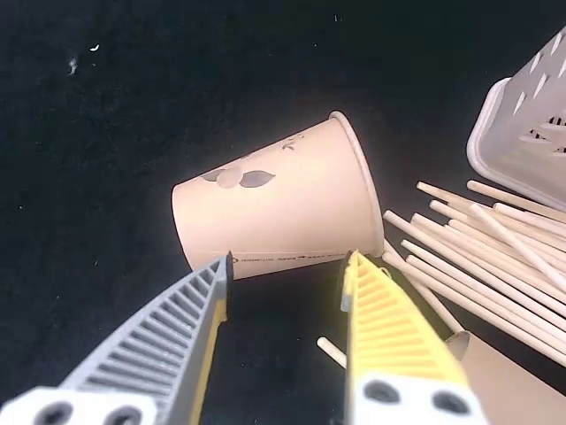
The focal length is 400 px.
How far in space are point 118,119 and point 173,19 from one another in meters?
0.08

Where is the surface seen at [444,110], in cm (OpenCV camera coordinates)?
(10.6, -6.0, 24.9)

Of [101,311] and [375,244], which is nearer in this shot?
[375,244]

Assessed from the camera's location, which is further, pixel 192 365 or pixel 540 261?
pixel 540 261

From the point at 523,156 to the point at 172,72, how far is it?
0.21m

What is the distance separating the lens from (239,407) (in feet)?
0.68

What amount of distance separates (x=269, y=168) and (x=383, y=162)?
0.10 metres

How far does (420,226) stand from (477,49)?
125 millimetres

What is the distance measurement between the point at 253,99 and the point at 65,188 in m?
0.12

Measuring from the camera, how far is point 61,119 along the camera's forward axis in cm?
24.6

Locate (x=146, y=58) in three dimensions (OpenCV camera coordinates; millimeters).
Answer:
(-80, -94, 257)

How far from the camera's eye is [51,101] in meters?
0.25

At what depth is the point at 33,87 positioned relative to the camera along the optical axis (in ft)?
0.82

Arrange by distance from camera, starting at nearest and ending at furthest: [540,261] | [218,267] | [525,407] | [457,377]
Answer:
[457,377]
[218,267]
[525,407]
[540,261]

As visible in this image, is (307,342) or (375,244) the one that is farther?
(307,342)

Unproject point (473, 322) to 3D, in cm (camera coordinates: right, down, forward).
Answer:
(10.8, 6.2, 21.7)

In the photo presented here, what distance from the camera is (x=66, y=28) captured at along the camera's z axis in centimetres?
26.0

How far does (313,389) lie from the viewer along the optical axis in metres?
0.21

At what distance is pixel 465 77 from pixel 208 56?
16.3cm

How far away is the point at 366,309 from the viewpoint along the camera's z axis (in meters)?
0.11

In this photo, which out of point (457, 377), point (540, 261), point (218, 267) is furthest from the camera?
point (540, 261)

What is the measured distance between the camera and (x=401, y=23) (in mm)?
264

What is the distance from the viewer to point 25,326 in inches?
8.57
